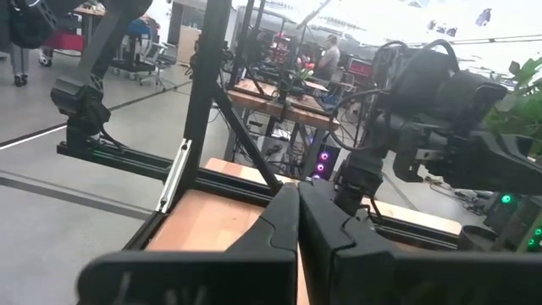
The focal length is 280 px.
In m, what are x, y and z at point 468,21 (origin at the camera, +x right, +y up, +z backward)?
(2.878, 1.881, -3.955)

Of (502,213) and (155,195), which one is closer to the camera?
(155,195)

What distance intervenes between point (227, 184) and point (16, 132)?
2.460 meters

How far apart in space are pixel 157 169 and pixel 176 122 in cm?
283.9

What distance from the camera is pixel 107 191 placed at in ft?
5.891

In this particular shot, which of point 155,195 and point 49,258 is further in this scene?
point 155,195

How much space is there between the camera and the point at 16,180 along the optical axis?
166.4 centimetres

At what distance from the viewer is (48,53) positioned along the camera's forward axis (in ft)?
11.972

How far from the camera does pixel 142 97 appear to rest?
378.1cm

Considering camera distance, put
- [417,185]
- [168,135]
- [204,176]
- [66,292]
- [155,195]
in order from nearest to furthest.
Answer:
[204,176], [66,292], [155,195], [168,135], [417,185]

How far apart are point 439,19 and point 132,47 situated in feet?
15.352

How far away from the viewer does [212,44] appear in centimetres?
49.8

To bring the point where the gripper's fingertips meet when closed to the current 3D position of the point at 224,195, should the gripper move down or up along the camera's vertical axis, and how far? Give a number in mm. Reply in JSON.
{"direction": "down", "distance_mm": 76}

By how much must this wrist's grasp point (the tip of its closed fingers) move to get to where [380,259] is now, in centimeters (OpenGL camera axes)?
(0.7, 0.1, 6.6)

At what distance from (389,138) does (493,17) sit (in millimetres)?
4818

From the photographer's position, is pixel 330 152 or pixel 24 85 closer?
pixel 330 152

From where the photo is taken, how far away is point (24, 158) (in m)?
1.902

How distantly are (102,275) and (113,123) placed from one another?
124.83 inches

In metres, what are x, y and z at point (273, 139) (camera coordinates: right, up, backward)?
(0.031, 0.133, -3.038)

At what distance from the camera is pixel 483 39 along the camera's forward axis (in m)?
3.870

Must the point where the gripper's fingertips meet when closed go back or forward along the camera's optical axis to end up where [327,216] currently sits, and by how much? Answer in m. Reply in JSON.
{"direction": "back", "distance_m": 0.034}

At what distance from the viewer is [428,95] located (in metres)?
0.341

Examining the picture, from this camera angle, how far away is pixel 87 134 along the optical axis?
574mm

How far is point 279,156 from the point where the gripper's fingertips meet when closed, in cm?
272.1

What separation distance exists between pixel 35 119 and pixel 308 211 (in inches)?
125.60

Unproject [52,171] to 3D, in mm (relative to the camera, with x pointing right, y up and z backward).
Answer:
(-1471, -137, -1847)

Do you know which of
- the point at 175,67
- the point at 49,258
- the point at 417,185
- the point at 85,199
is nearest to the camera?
the point at 49,258
